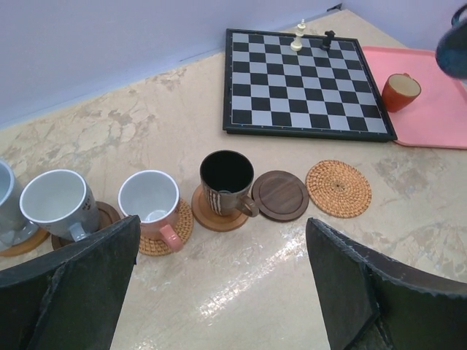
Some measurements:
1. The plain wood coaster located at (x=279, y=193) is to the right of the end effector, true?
Yep.
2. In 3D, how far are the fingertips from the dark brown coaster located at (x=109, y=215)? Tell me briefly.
307mm, roughly.
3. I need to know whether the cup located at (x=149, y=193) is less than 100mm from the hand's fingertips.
Nope.
